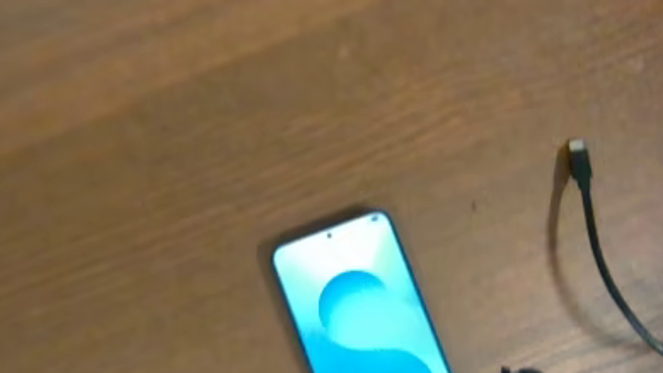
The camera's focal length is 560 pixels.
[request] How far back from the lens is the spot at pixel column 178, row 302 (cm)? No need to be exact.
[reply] About 32 centimeters.
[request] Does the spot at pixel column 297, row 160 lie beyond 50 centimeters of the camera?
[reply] No.
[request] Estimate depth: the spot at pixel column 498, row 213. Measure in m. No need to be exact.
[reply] About 0.35 meters.
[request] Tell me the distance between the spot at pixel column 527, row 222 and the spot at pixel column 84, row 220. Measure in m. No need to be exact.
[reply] About 0.27 meters.
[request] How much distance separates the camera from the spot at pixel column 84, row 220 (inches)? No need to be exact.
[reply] About 13 inches.
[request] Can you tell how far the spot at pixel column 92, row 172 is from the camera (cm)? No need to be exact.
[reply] About 33 centimeters.
